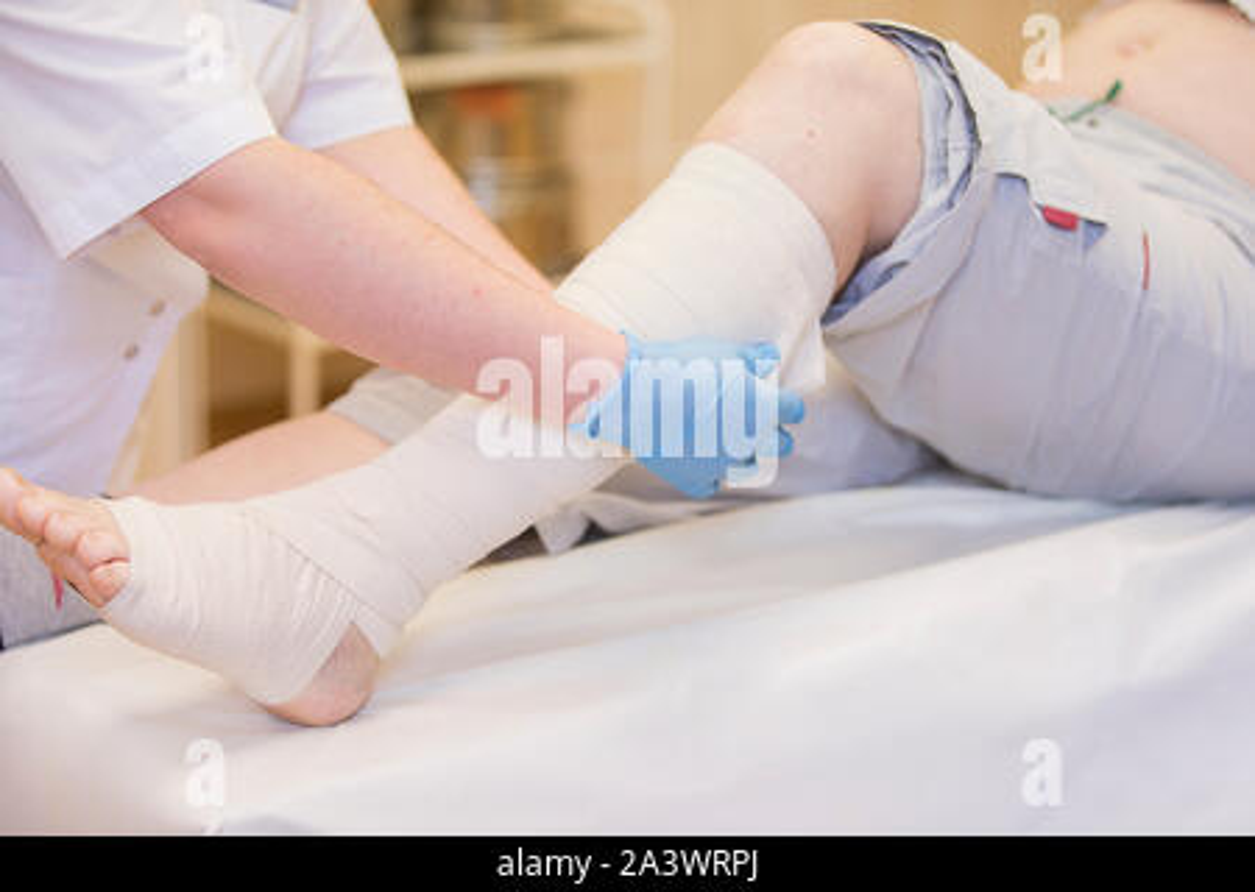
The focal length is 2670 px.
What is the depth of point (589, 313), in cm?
162.8
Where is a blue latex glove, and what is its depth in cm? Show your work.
Location: (695, 411)
Edge pixels: (575, 425), (804, 408)
Span in pixels = sqrt((804 - 575)**2 + (425 - 408)**2) = 230 px
True span ~ 14.0 cm
Depth = focal length * true span / span in pixels = 2670 * 14.0 / 230 = 162.5 cm
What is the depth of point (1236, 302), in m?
1.847
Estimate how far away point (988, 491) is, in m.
1.996
